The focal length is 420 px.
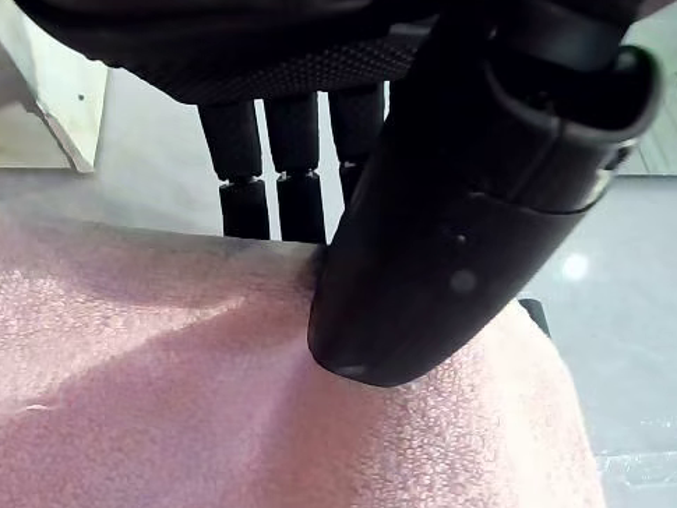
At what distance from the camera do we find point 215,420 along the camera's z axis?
3.69 inches

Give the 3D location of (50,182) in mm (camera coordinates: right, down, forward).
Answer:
(-163, -41, 234)

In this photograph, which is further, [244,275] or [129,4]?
[244,275]

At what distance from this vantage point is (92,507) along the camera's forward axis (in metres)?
0.093

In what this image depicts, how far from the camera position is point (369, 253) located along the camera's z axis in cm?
6.9

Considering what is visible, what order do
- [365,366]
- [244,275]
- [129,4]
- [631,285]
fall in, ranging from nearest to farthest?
[129,4]
[365,366]
[244,275]
[631,285]

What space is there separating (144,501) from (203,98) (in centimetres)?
8.7

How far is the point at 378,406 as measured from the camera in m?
0.087

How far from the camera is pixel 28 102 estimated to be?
19.2 centimetres

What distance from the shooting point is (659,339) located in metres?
0.259

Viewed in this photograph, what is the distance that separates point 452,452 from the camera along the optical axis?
0.083m

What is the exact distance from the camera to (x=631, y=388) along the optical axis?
0.795ft

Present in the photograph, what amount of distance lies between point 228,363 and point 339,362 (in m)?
0.030

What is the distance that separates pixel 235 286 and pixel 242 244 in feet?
0.036

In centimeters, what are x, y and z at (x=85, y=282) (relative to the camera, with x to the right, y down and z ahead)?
(-6.1, 0.7, 10.0)

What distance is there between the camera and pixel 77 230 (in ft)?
0.365

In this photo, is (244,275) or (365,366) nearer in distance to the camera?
(365,366)

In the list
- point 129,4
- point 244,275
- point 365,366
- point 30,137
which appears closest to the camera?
point 129,4

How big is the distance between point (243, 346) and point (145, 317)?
0.024 m

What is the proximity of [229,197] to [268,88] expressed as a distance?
1.47 inches

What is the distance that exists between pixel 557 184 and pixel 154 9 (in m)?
0.054

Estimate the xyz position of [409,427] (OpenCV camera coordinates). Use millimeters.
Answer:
(14, 34, 85)

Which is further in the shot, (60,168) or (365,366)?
(60,168)
